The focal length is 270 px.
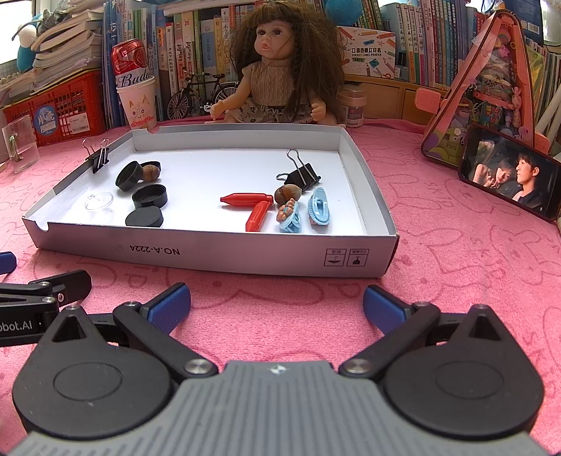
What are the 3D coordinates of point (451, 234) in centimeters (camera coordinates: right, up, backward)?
(15.5, -0.7, -21.2)

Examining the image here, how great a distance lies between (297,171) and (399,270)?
0.137 m

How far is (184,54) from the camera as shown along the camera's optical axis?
0.454 metres

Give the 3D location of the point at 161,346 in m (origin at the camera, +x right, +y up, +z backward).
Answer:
(-0.032, -0.032, -0.063)

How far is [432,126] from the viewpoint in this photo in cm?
32.2

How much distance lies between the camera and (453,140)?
0.314 meters

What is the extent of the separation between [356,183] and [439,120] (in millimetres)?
184

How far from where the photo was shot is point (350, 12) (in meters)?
0.381

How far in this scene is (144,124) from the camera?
45.6 cm

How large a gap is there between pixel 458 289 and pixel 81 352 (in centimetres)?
21.1

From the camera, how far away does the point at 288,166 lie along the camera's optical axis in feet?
1.011

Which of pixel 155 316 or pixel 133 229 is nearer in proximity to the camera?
pixel 155 316

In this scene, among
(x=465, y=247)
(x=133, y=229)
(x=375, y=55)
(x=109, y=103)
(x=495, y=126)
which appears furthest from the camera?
(x=109, y=103)

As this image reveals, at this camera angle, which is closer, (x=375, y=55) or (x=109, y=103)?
(x=375, y=55)

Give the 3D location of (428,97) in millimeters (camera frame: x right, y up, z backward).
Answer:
(224, 194, -333)

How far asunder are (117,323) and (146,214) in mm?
155

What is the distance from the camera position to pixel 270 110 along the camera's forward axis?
42.5cm

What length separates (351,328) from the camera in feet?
0.476

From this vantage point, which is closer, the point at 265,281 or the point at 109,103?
the point at 265,281

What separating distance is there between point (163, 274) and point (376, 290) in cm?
13.4

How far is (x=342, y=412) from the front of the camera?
0.140 ft

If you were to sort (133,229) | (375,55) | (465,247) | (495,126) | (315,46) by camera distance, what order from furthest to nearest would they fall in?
1. (375,55)
2. (315,46)
3. (495,126)
4. (465,247)
5. (133,229)

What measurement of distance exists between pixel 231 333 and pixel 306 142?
272mm
